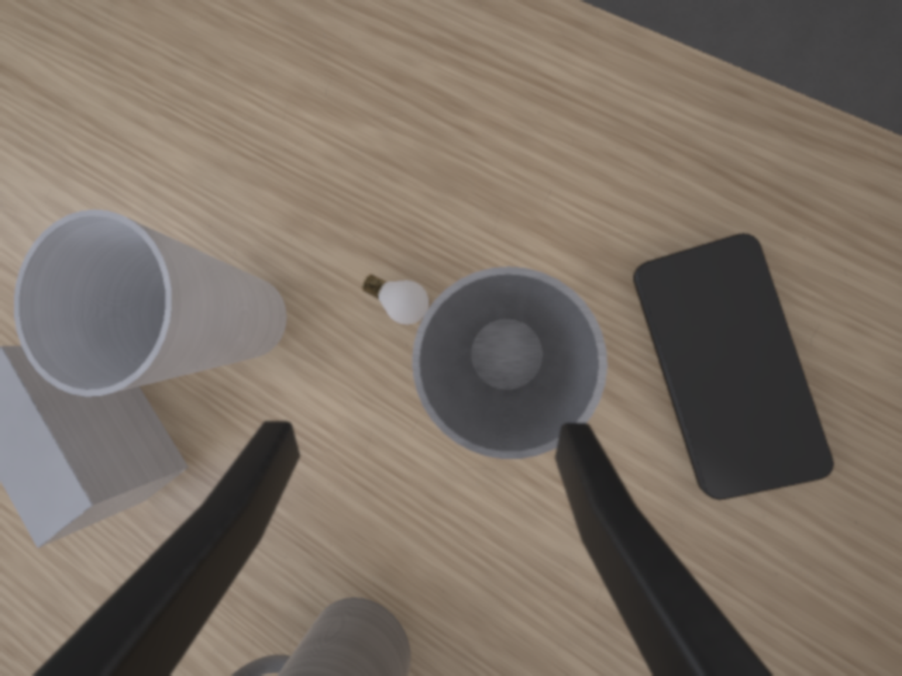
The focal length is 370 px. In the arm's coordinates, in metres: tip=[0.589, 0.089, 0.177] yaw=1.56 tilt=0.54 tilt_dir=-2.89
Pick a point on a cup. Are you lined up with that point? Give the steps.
Cup: at (509, 362)
Going straight down, the gripper lands at: (466, 392)
Offset right in the picture ≈ 0.023 m
Offset up in the picture ≈ 0.013 m
Picture right, in the arm's axes = (cos(yaw), sin(yaw)) = (cos(1.56), sin(1.56)) = (0.011, 1.000)
Picture up, in the arm's axes = (-sin(yaw), cos(yaw)) = (-1.000, 0.011)
Move = offset right × picture right + offset up × picture up = 0.023 × (0.011, 1.000) + 0.013 × (-1.000, 0.011) = (-0.013, 0.023) m
Goal = tip + move = (0.589, 0.089) + (-0.013, 0.023) = (0.576, 0.112) m
Distance to move = √((-0.013)² + 0.023²) = 0.026 m
Lined up (within 0.02 m)? 0.026 ≥ 0.02, so no
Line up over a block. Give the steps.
Block: at (76, 451)
Going straight down, the gripper lands at: (466, 392)
Offset right in the picture ≈ -0.244 m
Offset up in the picture ≈ -0.044 m
Picture right, in the arm's axes = (cos(yaw), sin(yaw)) = (cos(1.56), sin(1.56)) = (0.011, 1.000)
Picture up, in the arm's axes = (-sin(yaw), cos(yaw)) = (-1.000, 0.011)
Move = offset right × picture right + offset up × picture up = -0.244 × (0.011, 1.000) + (-0.044) × (-1.000, 0.011) = (0.041, -0.244) m
Goal = tip + move = (0.589, 0.089) + (0.041, -0.244) = (0.630, -0.155) m
Distance to move = √(0.041² + (-0.244)²) = 0.247 m
Lined up already (within 0.02 m)? 0.247 ≥ 0.02, so no
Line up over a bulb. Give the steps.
Bulb: at (398, 297)
Going straight down, the gripper lands at: (466, 392)
Offset right in the picture ≈ -0.047 m
Offset up in the picture ≈ 0.055 m
Picture right, in the arm's axes = (cos(yaw), sin(yaw)) = (cos(1.56), sin(1.56)) = (0.011, 1.000)
Picture up, in the arm's axes = (-sin(yaw), cos(yaw)) = (-1.000, 0.011)
Move = offset right × picture right + offset up × picture up = -0.047 × (0.011, 1.000) + 0.055 × (-1.000, 0.011) = (-0.056, -0.046) m
Goal = tip + move = (0.589, 0.089) + (-0.056, -0.046) = (0.533, 0.043) m
Distance to move = √((-0.056)² + (-0.046)²) = 0.072 m
Lined up already (within 0.02 m)? 0.072 ≥ 0.02, so no
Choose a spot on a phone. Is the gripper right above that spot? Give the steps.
Phone: at (732, 369)
Going straight down, the gripper lands at: (466, 392)
Offset right in the picture ≈ 0.156 m
Offset up in the picture ≈ 0.012 m
Picture right, in the arm's axes = (cos(yaw), sin(yaw)) = (cos(1.56), sin(1.56)) = (0.011, 1.000)
Picture up, in the arm's axes = (-sin(yaw), cos(yaw)) = (-1.000, 0.011)
Move = offset right × picture right + offset up × picture up = 0.156 × (0.011, 1.000) + 0.012 × (-1.000, 0.011) = (-0.010, 0.156) m
Goal = tip + move = (0.589, 0.089) + (-0.010, 0.156) = (0.579, 0.245) m
Distance to move = √((-0.010)² + 0.156²) = 0.156 m
Lined up (within 0.02 m)? 0.156 ≥ 0.02, so no
